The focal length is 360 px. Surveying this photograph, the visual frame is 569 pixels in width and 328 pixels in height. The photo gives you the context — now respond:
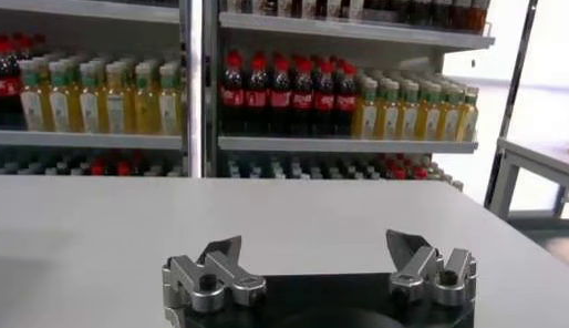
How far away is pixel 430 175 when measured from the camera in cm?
128.1

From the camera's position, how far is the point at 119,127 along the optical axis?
3.596 ft

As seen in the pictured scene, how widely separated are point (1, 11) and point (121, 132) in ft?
2.055

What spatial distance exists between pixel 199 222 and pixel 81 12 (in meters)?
0.832

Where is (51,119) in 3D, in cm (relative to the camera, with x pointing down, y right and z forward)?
(-12.9, -66.8, 107.7)

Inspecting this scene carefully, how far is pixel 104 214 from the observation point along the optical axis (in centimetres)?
47.4

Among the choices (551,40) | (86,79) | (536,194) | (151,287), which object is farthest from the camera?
(536,194)

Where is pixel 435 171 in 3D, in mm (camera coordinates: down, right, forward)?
(27, 578, 1349)

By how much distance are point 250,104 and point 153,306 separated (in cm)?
85.9

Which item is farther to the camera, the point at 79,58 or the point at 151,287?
the point at 79,58

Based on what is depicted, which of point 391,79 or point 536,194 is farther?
point 536,194

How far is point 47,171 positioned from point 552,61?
2.329 meters

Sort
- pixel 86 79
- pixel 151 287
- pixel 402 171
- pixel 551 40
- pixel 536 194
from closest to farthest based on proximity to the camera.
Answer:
pixel 151 287 < pixel 86 79 < pixel 402 171 < pixel 551 40 < pixel 536 194

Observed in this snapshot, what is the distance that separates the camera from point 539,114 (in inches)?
75.03

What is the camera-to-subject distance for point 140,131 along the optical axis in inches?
43.88

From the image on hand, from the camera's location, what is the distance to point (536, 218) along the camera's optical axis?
2.176 m

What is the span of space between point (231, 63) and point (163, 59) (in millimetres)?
427

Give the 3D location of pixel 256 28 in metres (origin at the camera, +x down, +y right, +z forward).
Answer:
(-0.398, -0.082, 1.066)

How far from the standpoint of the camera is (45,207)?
48.1cm

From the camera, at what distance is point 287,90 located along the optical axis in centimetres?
112.6

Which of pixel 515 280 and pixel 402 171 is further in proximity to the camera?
pixel 402 171

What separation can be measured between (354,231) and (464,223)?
16.8 cm

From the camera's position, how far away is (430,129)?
119.8 cm
